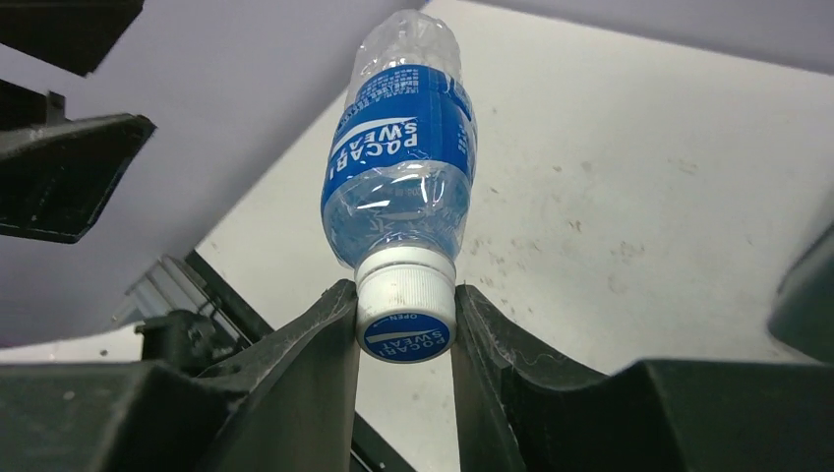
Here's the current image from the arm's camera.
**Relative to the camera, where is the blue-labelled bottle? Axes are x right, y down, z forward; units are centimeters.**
[-0.4, -2.3, 13.8]

